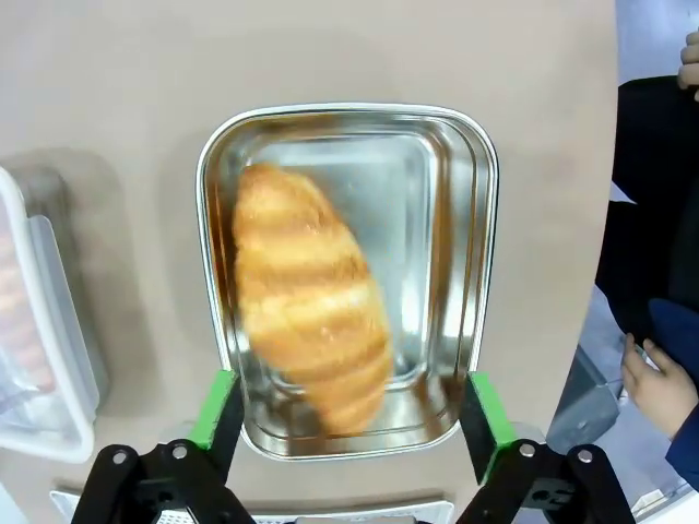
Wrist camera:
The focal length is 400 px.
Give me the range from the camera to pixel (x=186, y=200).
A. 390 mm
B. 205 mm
B
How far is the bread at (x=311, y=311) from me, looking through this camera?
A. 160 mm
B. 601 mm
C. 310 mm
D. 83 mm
A
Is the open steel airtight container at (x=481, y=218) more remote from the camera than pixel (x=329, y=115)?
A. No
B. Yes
B
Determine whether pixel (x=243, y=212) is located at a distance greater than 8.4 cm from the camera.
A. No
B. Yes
B
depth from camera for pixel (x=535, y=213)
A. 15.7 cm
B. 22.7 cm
B
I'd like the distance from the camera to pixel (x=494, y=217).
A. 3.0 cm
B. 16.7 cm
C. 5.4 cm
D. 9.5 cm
B
